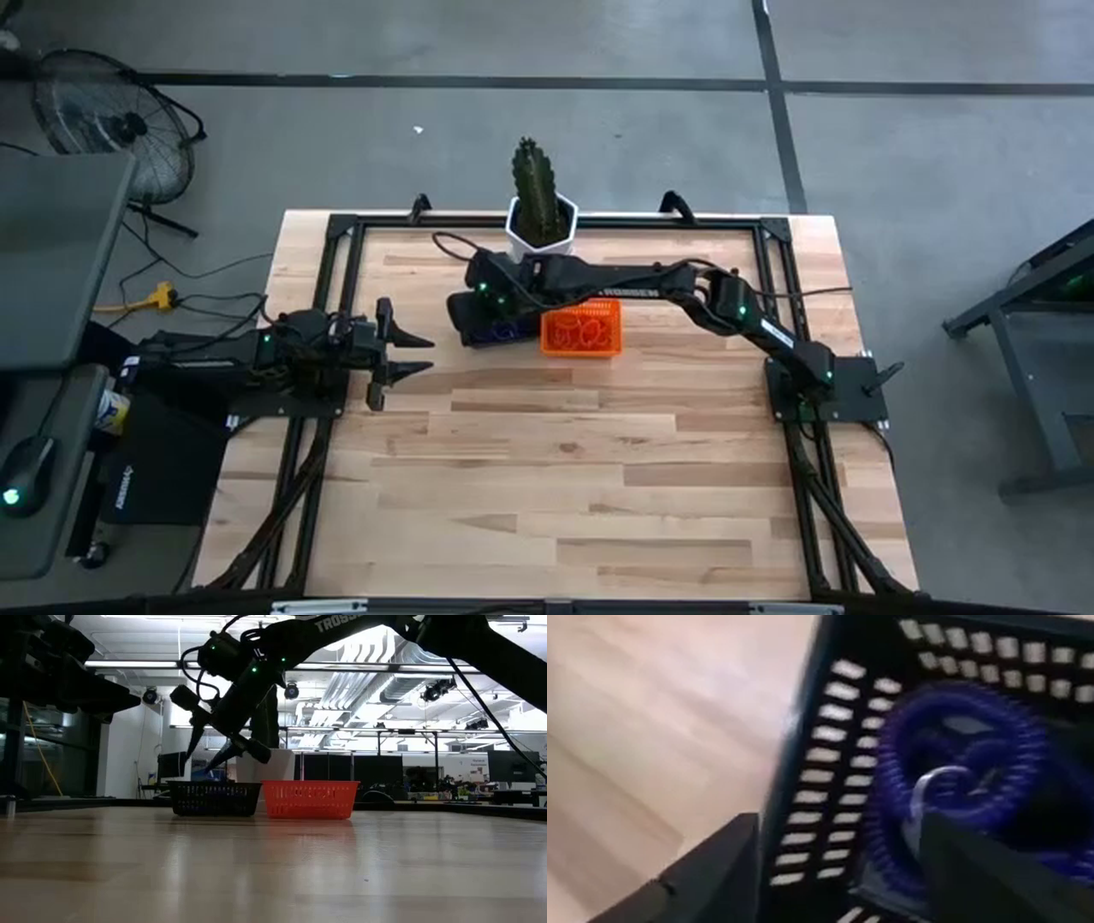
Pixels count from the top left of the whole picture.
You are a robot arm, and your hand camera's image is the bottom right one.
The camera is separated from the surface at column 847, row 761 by 16.8 centimetres.
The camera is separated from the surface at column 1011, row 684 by 15.7 centimetres.
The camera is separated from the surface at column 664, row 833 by 24.0 centimetres.
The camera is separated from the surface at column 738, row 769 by 22.1 centimetres.
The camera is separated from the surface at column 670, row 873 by 7.6 centimetres.
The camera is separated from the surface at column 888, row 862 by 17.6 centimetres.
